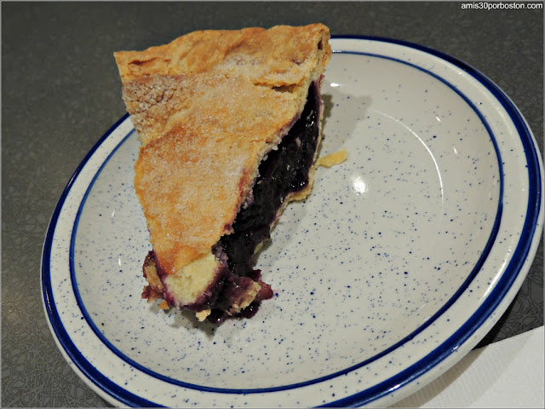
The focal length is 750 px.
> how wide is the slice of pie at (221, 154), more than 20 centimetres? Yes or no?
no
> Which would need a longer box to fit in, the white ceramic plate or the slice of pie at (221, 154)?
the white ceramic plate
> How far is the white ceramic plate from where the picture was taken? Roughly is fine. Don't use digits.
thirty-one centimetres
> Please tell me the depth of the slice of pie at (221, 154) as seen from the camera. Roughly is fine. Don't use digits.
thirty centimetres
